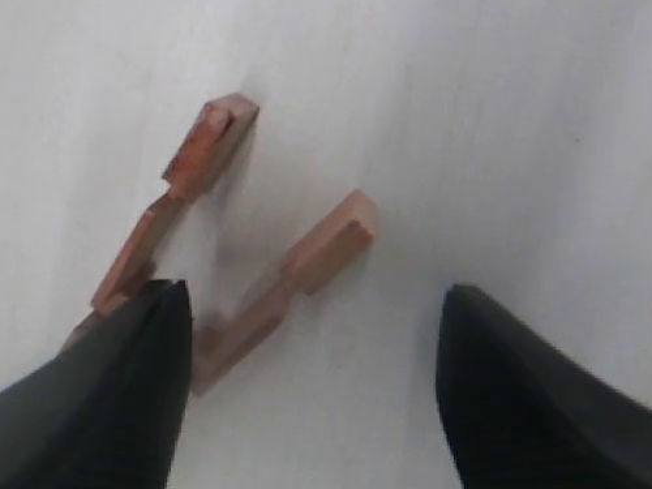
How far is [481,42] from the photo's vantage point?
0.431 feet

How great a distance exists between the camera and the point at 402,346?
0.15 meters

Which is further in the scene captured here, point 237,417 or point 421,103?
point 237,417

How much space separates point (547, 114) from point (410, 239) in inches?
1.56

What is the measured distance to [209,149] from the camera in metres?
0.12

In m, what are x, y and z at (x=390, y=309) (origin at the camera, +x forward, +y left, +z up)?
(0.151, -0.015, -0.015)

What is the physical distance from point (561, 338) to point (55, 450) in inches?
4.56

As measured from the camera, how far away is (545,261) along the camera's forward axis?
0.472 ft

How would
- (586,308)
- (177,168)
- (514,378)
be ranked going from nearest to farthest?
(514,378) → (177,168) → (586,308)

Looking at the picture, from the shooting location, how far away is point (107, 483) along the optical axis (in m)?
0.08

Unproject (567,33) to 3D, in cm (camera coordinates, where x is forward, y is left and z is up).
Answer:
(12.9, -5.0, 4.3)

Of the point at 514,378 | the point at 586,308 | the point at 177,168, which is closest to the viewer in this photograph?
the point at 514,378

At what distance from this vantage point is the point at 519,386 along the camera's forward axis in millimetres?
84

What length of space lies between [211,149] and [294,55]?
0.03m

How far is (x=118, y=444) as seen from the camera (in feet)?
0.28

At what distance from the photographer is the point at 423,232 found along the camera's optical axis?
14.5cm

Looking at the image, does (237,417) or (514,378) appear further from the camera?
(237,417)

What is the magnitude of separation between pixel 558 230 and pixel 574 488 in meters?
0.08

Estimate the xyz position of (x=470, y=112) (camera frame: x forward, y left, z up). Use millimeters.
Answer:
(136, -31, 28)

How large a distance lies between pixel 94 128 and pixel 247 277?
0.159 ft

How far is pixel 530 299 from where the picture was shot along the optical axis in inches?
5.78

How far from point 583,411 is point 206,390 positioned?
10.1 centimetres
